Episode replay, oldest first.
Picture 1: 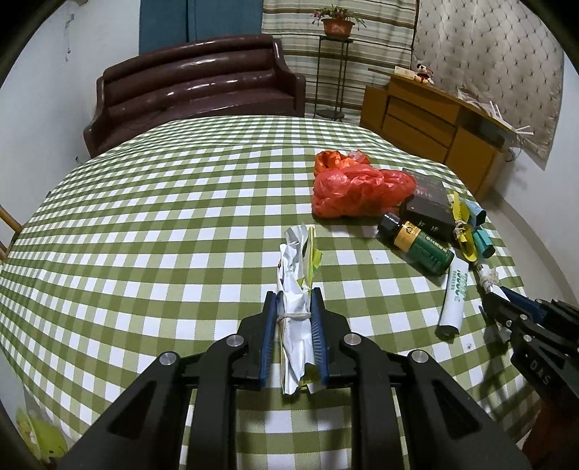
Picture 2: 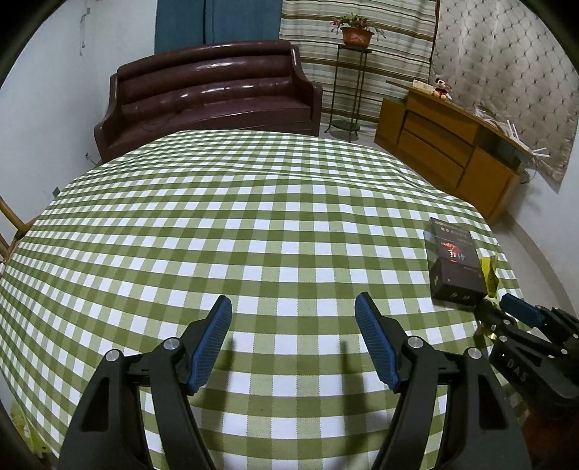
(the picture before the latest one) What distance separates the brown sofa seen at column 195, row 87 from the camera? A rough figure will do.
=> 1458 mm
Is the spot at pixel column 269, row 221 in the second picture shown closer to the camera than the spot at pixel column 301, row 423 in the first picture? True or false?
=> false
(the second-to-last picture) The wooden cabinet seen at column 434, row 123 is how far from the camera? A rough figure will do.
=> 1180 mm
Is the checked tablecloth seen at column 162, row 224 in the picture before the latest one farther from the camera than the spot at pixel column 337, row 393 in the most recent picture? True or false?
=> true
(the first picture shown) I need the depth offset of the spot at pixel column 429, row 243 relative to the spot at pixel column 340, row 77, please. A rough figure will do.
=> -1525 mm
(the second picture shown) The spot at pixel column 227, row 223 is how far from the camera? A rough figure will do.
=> 213 mm
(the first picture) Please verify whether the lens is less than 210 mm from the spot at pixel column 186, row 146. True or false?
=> false
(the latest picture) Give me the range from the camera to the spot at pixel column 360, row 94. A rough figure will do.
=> 1713 mm
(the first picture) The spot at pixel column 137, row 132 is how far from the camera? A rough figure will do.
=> 1147 mm
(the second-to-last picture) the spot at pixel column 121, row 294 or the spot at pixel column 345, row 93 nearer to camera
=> the spot at pixel column 121, row 294
